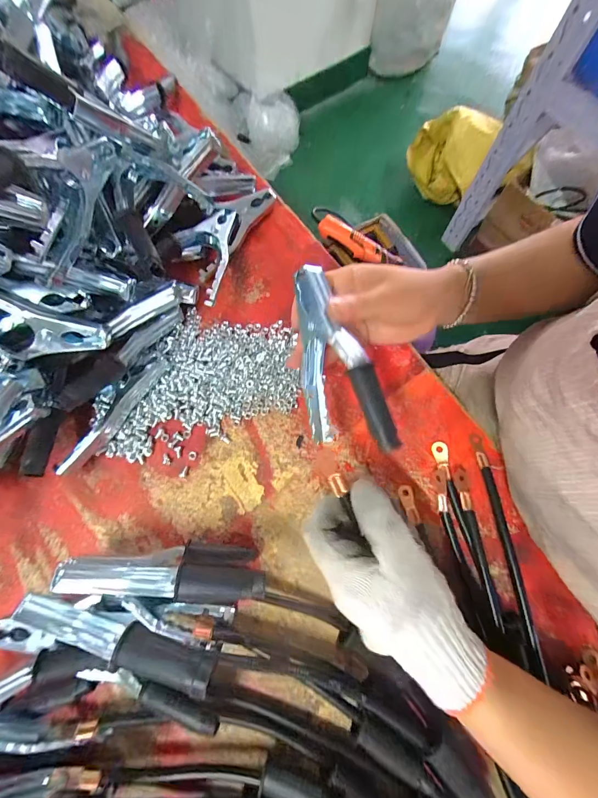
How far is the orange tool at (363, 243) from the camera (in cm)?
67.8
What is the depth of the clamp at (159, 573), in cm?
26.3
